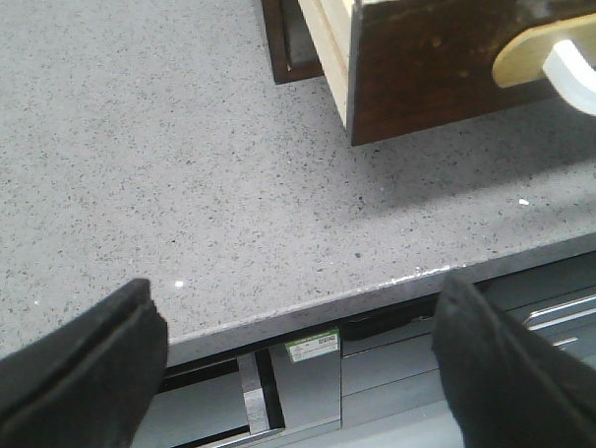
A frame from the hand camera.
Pixel 403,59 lies at roughly 0.17 m from the camera.
Pixel 131,417 lies at roughly 0.09 m from the camera.
Measured from the camera, pixel 456,332 is 0.10 m away.
The estimated distance from pixel 165,286 to pixel 136,119 is 0.15 m.
The distance between the lens and pixel 425,294 is 0.31 m.
